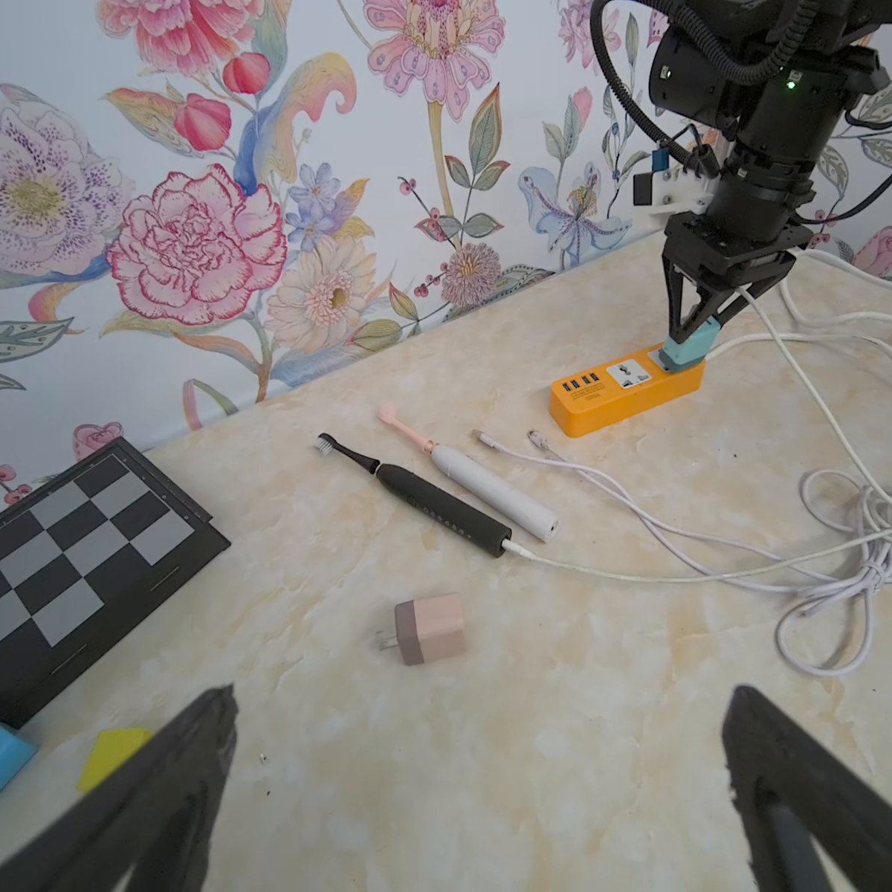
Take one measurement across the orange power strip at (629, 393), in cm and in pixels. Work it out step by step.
Actual size ~ 5.5 cm
Endpoints: (617, 359), (637, 413)
Size in pixels = sqrt((637 - 617)**2 + (413 - 359)**2) = 58 px
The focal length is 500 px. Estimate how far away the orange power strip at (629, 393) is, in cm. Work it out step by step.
Distance = focal length * actual size / size in pixels = 500 * 5.5 / 58 = 47.4 cm
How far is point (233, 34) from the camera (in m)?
0.401
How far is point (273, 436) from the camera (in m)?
0.515
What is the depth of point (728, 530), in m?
0.406
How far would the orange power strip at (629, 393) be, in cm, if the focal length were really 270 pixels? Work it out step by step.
Distance = focal length * actual size / size in pixels = 270 * 5.5 / 58 = 25.6 cm
